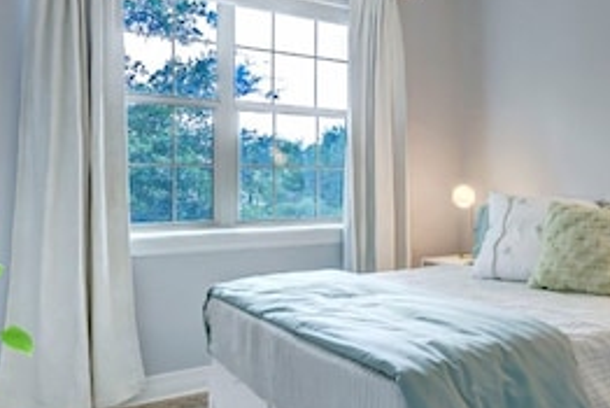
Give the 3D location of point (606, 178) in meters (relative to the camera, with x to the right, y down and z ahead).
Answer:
(1.74, -0.15, 3.17)

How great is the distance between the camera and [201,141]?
360 centimetres

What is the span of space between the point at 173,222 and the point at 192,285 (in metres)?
0.36

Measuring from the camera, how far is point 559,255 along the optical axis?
2.47 metres

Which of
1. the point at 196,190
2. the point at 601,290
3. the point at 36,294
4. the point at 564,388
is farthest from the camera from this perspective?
the point at 196,190

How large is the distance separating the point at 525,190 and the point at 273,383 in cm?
241

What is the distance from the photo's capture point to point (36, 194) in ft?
10.0

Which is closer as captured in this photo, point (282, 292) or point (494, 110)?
point (282, 292)

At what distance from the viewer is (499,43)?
393cm

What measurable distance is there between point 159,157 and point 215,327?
50.1 inches

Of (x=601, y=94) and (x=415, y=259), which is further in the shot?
(x=415, y=259)

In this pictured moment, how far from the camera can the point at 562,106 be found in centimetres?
346

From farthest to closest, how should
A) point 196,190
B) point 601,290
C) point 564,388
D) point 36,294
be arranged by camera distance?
point 196,190 > point 36,294 > point 601,290 > point 564,388

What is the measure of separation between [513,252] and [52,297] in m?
2.15

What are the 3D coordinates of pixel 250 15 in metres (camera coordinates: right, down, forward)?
(-0.28, -1.12, 3.65)

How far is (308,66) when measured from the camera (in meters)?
3.83

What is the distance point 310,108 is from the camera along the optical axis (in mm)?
3856

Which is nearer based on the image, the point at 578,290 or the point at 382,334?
the point at 382,334

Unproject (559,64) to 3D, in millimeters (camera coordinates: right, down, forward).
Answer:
(1593, -870, 3461)

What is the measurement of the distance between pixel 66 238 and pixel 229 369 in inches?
43.5

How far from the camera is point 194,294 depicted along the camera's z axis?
3.49 meters

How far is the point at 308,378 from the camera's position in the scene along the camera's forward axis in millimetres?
1817

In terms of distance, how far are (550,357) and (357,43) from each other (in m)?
2.61
